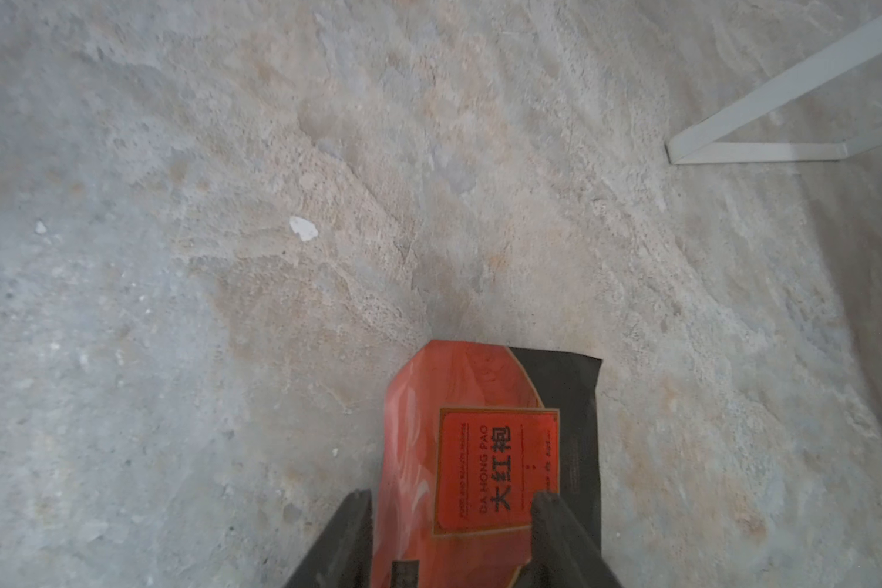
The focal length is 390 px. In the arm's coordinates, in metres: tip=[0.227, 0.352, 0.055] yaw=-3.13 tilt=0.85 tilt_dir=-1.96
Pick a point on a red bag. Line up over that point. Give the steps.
Red bag: pixel (471, 453)
Spot straight below the gripper: (431, 499)
Gap right in the picture ≈ 0.012 m
Gap up in the picture ≈ 0.010 m
Picture right, in the arm's axes = (cos(yaw), sin(yaw)) = (cos(-3.13), sin(-3.13)) = (-1.000, -0.012)
Picture up, in the arm's axes = (-sin(yaw), cos(yaw)) = (0.012, -1.000)
Move = gap right · picture right + gap up · picture up = 0.012 · (-1.000, -0.012) + 0.010 · (0.012, -1.000) = (-0.012, -0.010) m
Goal = tip + move = (0.227, 0.352) + (-0.012, -0.010) = (0.215, 0.342) m
Distance to move = √((-0.012)² + (-0.010)²) = 0.016 m
Lined up already (within 0.02 m)? 0.016 < 0.02, so yes
